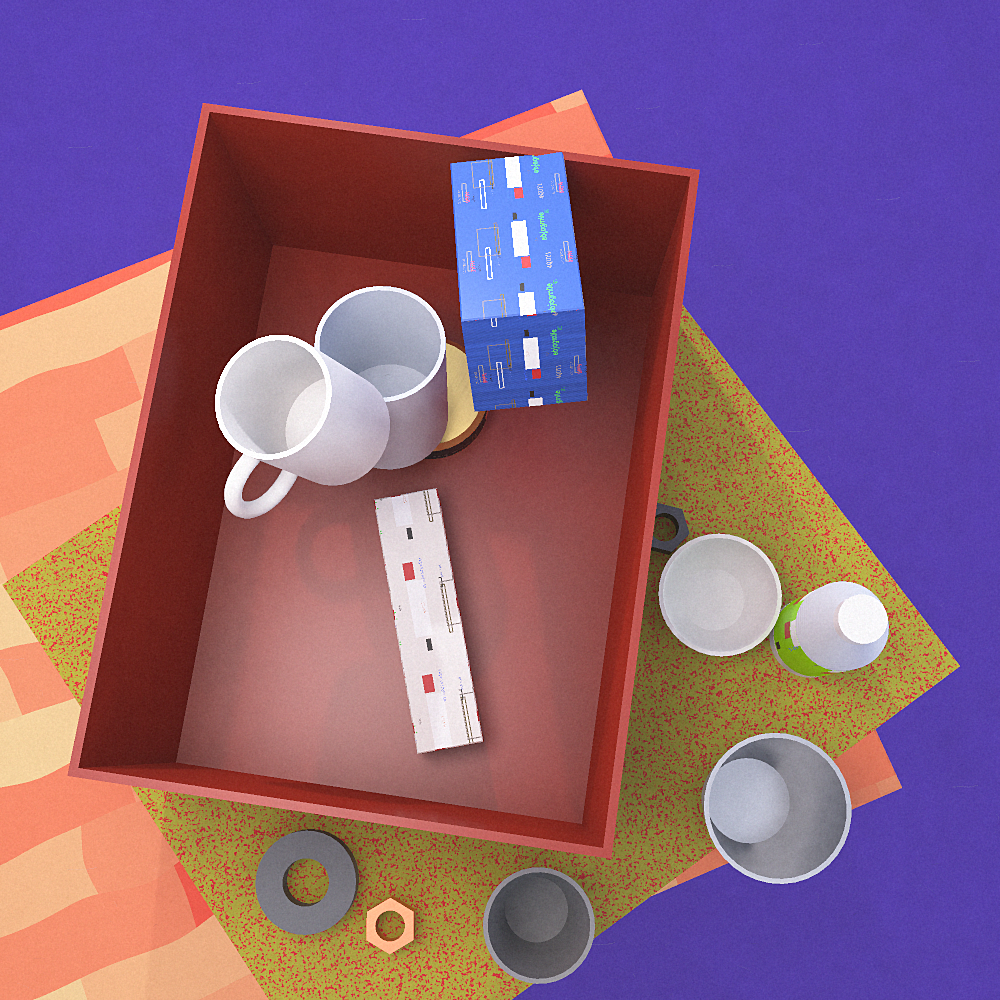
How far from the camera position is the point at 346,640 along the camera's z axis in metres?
0.957

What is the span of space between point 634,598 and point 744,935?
1184 mm

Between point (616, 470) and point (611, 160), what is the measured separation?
26.1cm

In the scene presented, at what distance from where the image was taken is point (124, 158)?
1.987 metres

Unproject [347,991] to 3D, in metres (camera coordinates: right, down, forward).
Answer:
(-0.105, 0.338, 0.917)

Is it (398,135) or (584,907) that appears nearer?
(398,135)

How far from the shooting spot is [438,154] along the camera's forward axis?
0.810 metres

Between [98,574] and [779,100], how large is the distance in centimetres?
140.9

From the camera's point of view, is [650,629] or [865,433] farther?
[865,433]

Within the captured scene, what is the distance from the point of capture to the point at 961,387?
1.914 m

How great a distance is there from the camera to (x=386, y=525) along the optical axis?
93.2 cm

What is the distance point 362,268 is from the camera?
1.008m

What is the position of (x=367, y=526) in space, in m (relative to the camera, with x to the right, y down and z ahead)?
(-0.097, 0.019, 0.972)

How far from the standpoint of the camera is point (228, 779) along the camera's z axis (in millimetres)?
832

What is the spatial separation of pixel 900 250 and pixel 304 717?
134.5cm

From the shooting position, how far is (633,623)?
0.741 m

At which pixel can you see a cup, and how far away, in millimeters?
[777, 808], 933 millimeters

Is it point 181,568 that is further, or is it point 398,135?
point 181,568
